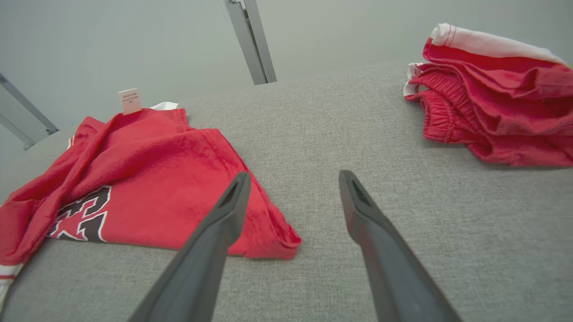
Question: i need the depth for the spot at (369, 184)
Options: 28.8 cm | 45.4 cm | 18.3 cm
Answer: 18.3 cm

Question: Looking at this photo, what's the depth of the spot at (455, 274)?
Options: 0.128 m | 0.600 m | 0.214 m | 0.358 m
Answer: 0.128 m

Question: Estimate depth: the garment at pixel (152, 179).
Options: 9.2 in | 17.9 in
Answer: 9.2 in

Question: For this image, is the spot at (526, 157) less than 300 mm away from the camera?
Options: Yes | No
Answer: Yes

